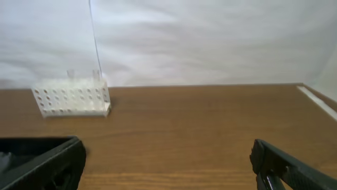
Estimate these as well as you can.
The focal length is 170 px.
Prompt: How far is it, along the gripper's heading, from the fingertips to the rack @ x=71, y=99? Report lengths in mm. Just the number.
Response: 321

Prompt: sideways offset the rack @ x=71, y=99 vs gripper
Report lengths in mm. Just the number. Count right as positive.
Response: -263

